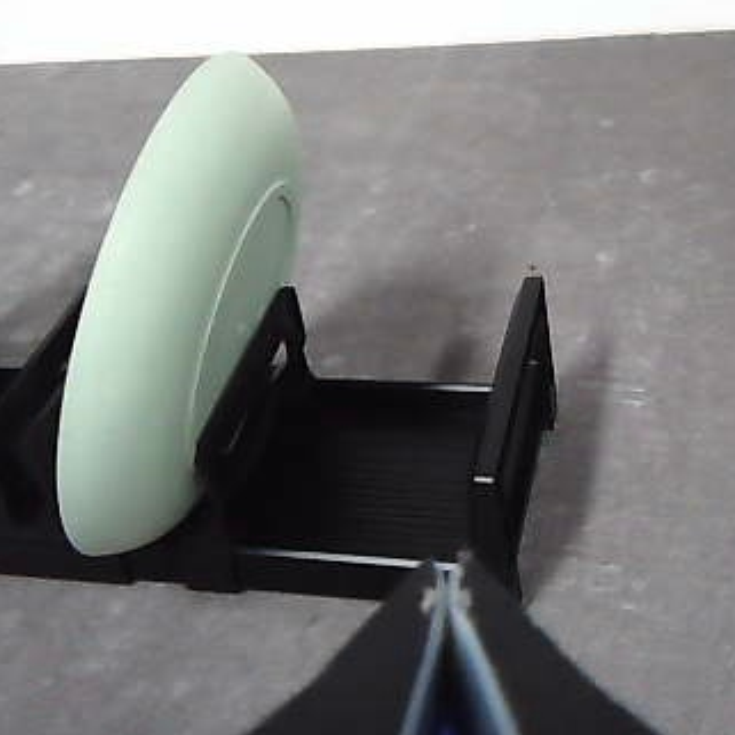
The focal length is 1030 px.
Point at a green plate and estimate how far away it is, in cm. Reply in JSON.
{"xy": [177, 310], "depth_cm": 32.0}
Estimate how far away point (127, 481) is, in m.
0.34
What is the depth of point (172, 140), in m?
0.31
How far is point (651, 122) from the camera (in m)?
0.66
